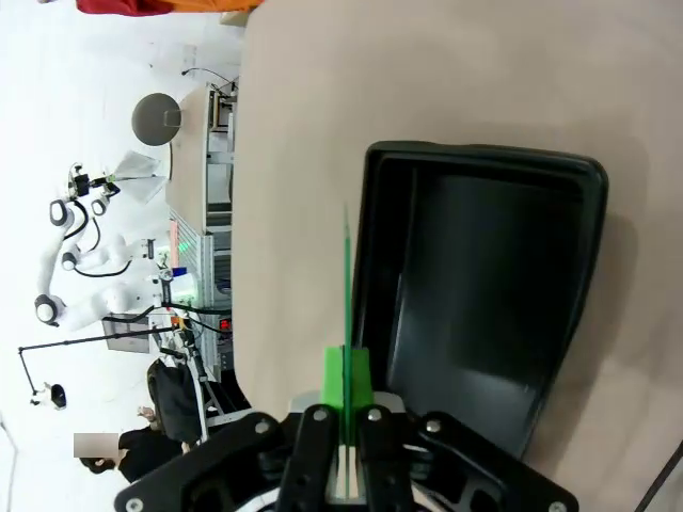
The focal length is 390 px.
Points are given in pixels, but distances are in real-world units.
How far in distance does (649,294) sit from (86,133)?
3.092 meters

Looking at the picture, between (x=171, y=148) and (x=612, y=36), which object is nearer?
(x=612, y=36)

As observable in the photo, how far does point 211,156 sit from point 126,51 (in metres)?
1.887

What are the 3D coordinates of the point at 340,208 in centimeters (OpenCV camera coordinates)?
(0.1, -4.7, 30.3)

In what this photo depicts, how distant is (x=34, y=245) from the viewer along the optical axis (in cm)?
222.3

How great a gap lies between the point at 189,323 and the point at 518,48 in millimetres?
1687

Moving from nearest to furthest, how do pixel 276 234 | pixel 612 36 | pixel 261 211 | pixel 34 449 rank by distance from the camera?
1. pixel 612 36
2. pixel 276 234
3. pixel 261 211
4. pixel 34 449

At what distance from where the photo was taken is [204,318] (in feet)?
5.071

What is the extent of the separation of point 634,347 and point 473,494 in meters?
0.095

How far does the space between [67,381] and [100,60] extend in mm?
2438

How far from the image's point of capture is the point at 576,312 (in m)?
0.120

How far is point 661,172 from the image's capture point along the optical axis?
10.7 centimetres

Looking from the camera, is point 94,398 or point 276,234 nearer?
point 276,234

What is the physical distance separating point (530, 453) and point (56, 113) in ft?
10.306

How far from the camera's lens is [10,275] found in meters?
2.150

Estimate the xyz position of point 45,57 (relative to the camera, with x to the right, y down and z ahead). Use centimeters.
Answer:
(-217.0, -155.3, 187.4)

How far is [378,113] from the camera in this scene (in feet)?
0.826

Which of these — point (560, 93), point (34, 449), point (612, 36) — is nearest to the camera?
point (612, 36)

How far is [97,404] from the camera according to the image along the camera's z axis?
8.082 feet

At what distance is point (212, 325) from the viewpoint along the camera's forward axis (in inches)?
61.76

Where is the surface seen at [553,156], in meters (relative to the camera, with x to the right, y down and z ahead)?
(0.081, -0.042, 0.124)

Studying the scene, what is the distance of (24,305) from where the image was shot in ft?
7.428

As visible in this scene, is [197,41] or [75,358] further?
[197,41]
